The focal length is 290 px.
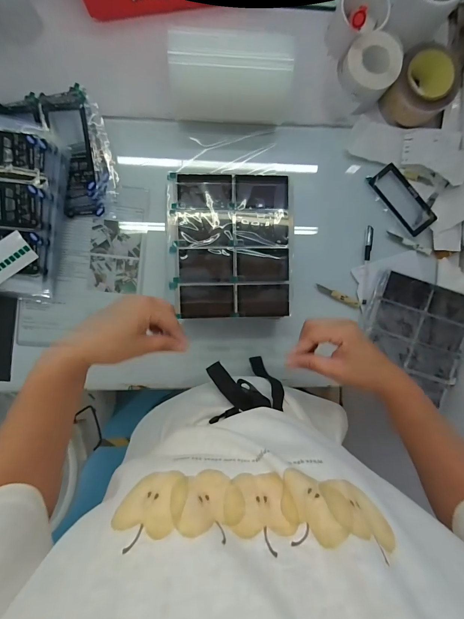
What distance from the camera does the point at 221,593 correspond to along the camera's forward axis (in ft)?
0.489

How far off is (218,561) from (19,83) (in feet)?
2.543

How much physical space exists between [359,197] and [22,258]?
611 millimetres

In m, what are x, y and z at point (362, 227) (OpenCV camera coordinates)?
(0.251, -0.159, 0.557)

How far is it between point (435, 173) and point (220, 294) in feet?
1.561

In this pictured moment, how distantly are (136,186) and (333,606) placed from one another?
577 millimetres

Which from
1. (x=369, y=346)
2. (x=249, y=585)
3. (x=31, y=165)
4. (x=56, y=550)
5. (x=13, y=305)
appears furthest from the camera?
(x=13, y=305)

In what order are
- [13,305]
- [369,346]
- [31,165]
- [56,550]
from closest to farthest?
[56,550] < [369,346] < [31,165] < [13,305]

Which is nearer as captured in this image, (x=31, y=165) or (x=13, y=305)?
(x=31, y=165)

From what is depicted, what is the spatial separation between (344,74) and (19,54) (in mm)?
572

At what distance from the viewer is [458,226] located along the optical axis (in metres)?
0.552

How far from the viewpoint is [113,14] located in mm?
493

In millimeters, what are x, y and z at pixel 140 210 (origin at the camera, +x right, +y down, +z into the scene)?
(-170, -183, 535)

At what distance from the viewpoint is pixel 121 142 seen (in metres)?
0.510

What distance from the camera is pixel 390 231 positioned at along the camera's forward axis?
0.551 m

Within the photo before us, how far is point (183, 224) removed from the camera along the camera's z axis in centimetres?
44.8

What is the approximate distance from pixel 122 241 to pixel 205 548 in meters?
0.492

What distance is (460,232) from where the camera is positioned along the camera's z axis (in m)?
0.553

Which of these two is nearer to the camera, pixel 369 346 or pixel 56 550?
pixel 56 550

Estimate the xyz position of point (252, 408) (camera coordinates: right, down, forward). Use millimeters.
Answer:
(25, 118, 346)

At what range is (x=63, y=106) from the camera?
49.0 centimetres

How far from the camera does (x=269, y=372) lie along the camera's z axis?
58.1 cm
